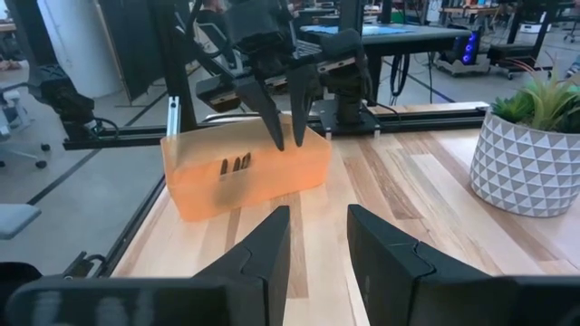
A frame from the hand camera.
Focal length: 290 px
* **nearer to lens (pixel x=215, y=272 / pixel x=377, y=129):** Pixel x=215, y=272.
* **pixel x=57, y=164 depth:** 8 ft.
* **viewer distance to pixel x=43, y=248:** 5 ft.
* **pixel x=59, y=227 camera distance:** 6 ft.
